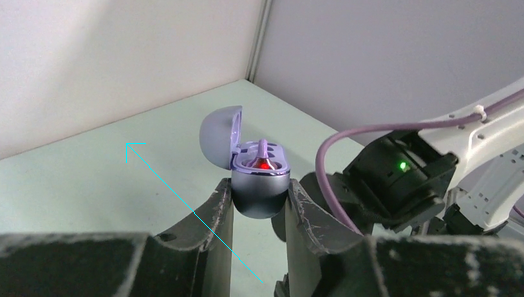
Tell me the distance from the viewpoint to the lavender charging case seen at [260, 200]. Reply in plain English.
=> In camera coordinates, the lavender charging case seen at [260, 200] has a depth of 0.123 m.
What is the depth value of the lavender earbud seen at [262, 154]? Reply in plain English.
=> The lavender earbud seen at [262, 154] lies at roughly 0.126 m from the camera.
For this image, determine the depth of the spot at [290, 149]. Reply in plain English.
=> From the viewpoint of this photo, the spot at [290, 149] is 0.769 m away.
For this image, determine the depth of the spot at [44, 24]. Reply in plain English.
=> The estimated depth of the spot at [44, 24] from the camera is 0.479 m.
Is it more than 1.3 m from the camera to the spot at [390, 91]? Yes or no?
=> no
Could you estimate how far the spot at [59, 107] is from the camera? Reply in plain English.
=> The depth of the spot at [59, 107] is 0.567 m.
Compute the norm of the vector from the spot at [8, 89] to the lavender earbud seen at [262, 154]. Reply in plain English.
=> The 3D distance between the spot at [8, 89] and the lavender earbud seen at [262, 154] comes to 0.577 m.
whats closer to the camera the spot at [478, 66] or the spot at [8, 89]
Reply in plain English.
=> Of the spot at [478, 66] and the spot at [8, 89], the camera is closer to the spot at [8, 89].
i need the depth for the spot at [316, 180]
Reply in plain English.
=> The spot at [316, 180] appears at a camera distance of 0.250 m.
